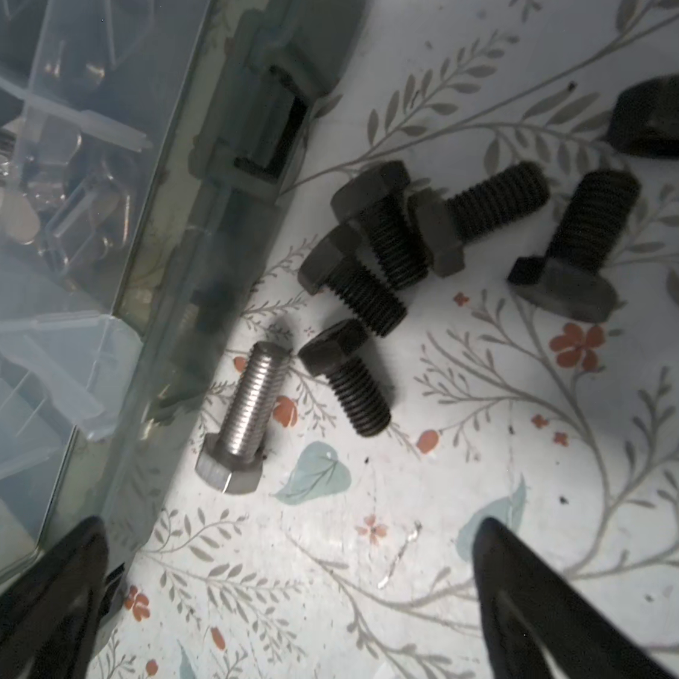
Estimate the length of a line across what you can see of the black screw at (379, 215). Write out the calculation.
Real span ≈ 3.4 cm
Edges: (362, 172), (408, 286)
Apparent span = √((408 − 362)² + (286 − 172)²) = 123 px
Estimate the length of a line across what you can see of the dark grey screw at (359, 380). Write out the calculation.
Real span ≈ 3.5 cm
Edges: (323, 332), (390, 421)
Apparent span = √((390 − 323)² + (421 − 332)²) = 111 px
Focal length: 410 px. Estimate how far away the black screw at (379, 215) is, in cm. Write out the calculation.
Depth = focal length × real span ÷ apparent span = 410 × 3.4 ÷ 123 = 11.3 cm
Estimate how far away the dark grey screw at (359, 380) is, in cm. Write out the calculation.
Depth = focal length × real span ÷ apparent span = 410 × 3.5 ÷ 111 = 12.9 cm
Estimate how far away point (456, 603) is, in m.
0.13
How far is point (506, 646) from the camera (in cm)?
8.4
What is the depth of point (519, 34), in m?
0.12
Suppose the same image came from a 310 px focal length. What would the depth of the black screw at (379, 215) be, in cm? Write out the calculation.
Depth = focal length × real span ÷ apparent span = 310 × 3.4 ÷ 123 = 8.6 cm
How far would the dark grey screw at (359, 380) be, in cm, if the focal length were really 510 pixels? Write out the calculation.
Depth = focal length × real span ÷ apparent span = 510 × 3.5 ÷ 111 = 16.1 cm
